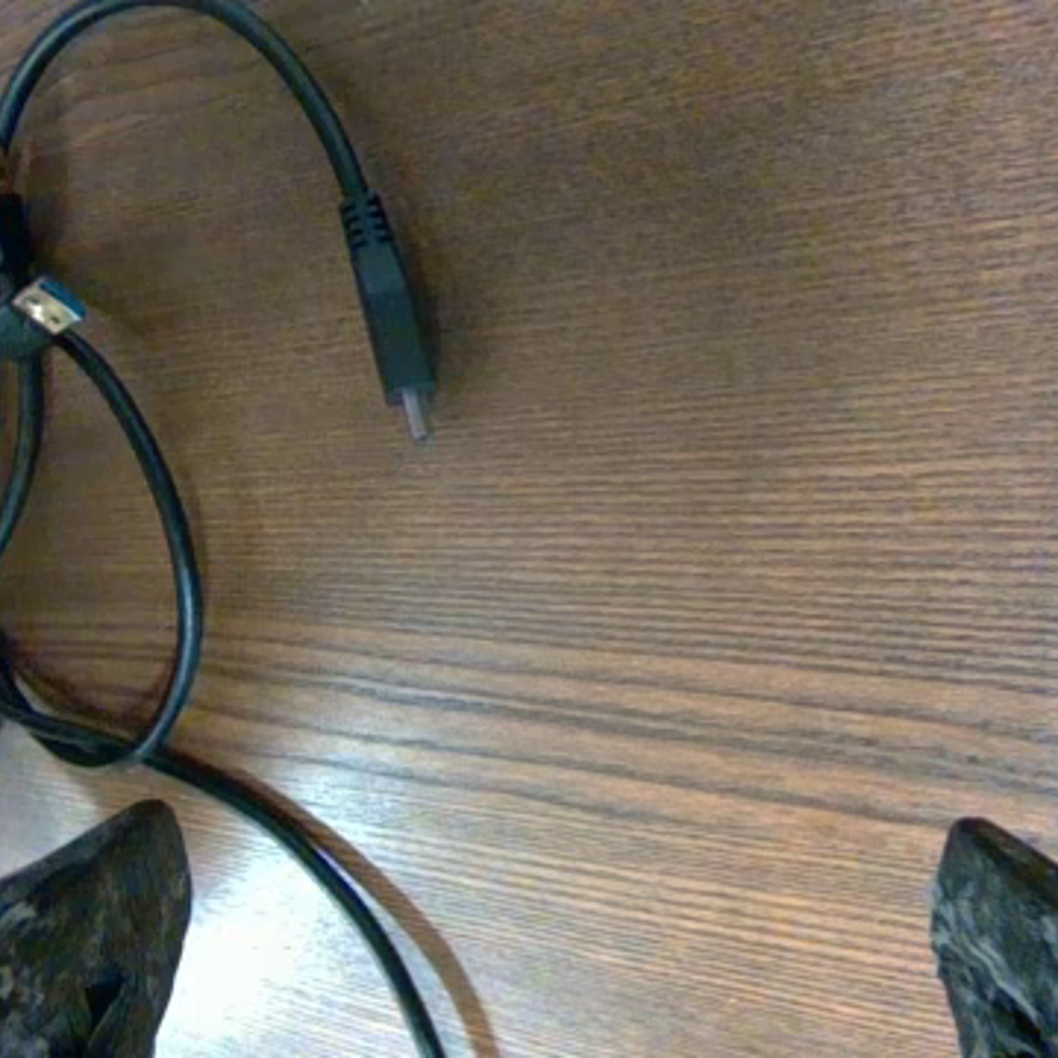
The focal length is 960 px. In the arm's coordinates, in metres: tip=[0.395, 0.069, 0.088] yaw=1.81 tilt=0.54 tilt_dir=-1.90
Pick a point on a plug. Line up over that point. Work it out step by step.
Plug: at (389, 304)
Where the gripper would land: (803, 641)
Gap right in the picture ≈ -0.085 m
Gap up in the picture ≈ 0.064 m
Picture right, in the arm's axes = (cos(yaw), sin(yaw)) = (cos(1.81), sin(1.81)) = (-0.237, 0.972)
Picture up, in the arm's axes = (-sin(yaw), cos(yaw)) = (-0.972, -0.237)
Move = gap right × picture right + gap up × picture up = -0.085 × (-0.237, 0.972) + 0.064 × (-0.972, -0.237) = (-0.042, -0.098) m
Goal = tip + move = (0.395, 0.069) + (-0.042, -0.098) = (0.353, -0.029) m
Distance to move = √((-0.042)² + (-0.098)²) = 0.107 m
Lined up before moving (within 0.02 m)? 0.107 ≥ 0.02, so no
